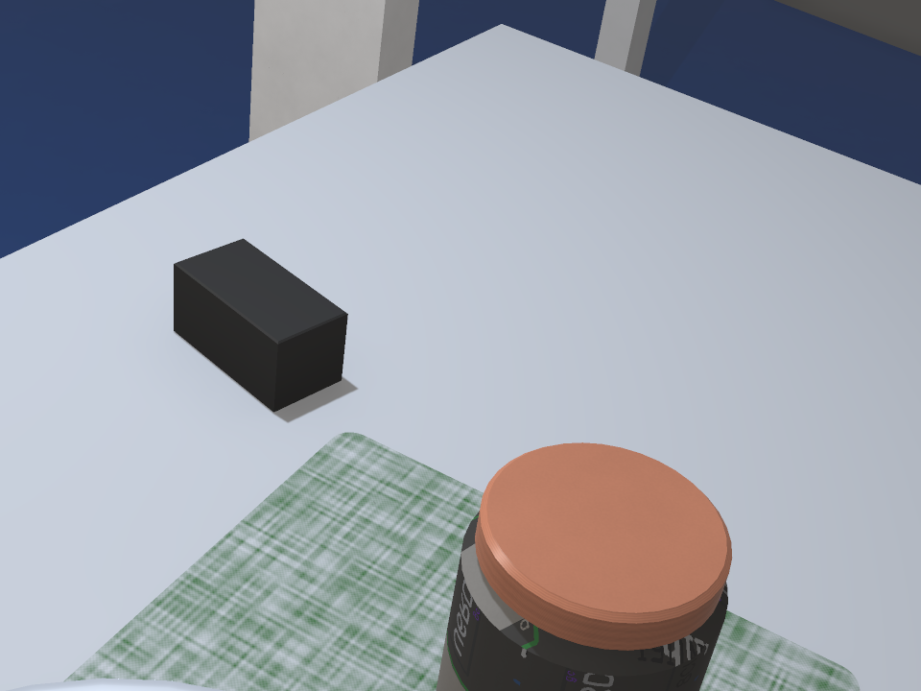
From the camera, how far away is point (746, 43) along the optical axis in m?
2.788

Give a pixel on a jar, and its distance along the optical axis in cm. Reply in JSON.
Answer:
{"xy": [587, 578], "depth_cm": 37.1}

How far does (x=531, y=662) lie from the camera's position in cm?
37.5

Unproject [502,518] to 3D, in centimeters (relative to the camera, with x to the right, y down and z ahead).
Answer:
(1.2, 5.1, 38.6)

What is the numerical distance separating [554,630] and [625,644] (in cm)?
2.0

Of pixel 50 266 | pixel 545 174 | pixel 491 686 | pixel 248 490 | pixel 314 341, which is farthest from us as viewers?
pixel 545 174

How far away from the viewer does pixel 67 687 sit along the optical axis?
0.433 m

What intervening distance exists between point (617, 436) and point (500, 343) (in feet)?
0.271

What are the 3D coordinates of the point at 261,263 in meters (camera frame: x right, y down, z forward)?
(-0.092, -0.038, 0.611)

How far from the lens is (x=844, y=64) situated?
2.763 meters

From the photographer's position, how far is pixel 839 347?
68.9 centimetres

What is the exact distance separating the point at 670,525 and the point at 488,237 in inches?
14.21

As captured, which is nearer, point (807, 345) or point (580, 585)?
point (580, 585)

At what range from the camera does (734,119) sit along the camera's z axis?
902 mm

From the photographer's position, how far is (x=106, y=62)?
7.606ft

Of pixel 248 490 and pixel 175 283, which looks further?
pixel 175 283

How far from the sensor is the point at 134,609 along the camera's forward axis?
485mm

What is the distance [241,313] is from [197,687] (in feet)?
0.616
